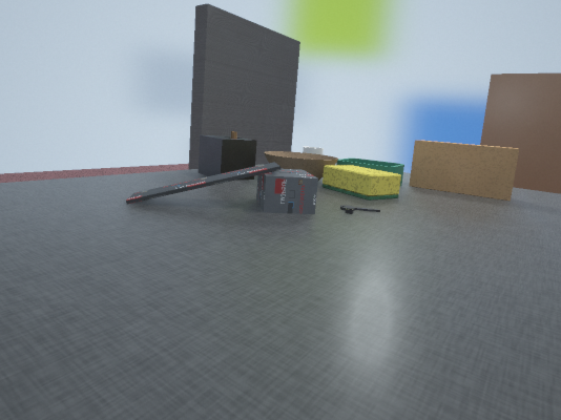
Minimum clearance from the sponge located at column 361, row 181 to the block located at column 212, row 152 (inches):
4.9
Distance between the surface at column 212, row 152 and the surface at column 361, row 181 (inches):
10.4
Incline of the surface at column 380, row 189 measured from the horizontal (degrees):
88
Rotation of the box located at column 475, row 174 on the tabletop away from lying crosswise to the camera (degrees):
30
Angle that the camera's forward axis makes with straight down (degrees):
77
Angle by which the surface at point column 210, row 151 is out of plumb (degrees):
0
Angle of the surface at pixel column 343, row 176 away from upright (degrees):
1
